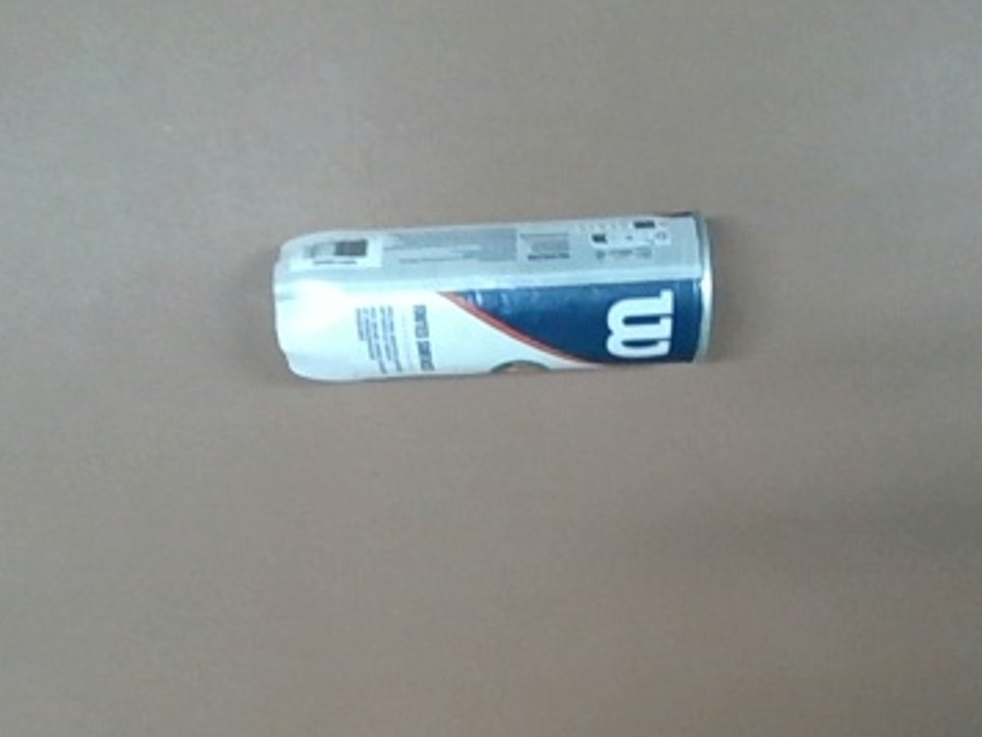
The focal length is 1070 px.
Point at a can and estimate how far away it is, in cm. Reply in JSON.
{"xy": [493, 301], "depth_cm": 50.6}
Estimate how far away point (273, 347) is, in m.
0.589
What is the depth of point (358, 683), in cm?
63.8
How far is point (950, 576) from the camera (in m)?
0.610
